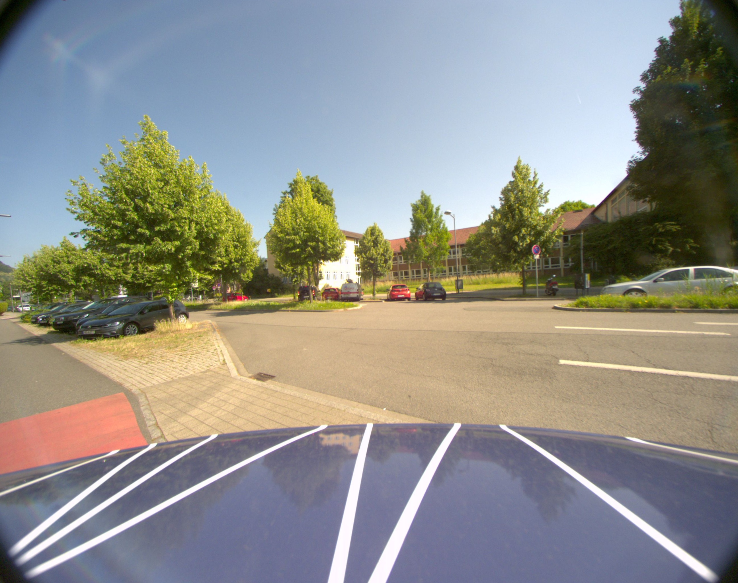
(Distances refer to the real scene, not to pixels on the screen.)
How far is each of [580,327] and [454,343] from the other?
12.4 ft

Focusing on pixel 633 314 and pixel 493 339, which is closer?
pixel 493 339

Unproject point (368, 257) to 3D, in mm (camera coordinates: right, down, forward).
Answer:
(-213, -3245, 22709)

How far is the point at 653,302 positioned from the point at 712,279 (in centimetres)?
180

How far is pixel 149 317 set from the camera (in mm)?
11618

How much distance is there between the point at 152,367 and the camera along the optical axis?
20.6 ft

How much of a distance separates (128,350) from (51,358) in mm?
2041

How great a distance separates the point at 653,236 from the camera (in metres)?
22.2

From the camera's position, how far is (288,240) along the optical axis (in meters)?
15.6

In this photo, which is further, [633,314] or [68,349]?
[68,349]

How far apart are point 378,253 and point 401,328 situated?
555 inches

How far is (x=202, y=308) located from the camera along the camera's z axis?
78.1ft

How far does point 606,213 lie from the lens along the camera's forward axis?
137ft

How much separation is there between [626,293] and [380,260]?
15.7 metres

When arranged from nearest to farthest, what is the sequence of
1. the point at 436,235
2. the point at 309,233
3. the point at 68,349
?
the point at 68,349, the point at 309,233, the point at 436,235

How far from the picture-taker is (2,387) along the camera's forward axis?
17.5 ft

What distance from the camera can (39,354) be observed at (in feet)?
27.9

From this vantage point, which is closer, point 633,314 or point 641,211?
point 633,314

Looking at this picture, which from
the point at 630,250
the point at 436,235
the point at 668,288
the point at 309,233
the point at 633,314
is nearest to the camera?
the point at 633,314

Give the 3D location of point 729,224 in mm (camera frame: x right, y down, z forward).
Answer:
(29806, -5783, 21529)

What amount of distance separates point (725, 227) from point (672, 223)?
4.47 m

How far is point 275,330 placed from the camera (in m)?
10.7

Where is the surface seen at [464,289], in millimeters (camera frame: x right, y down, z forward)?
(9872, -564, 27252)
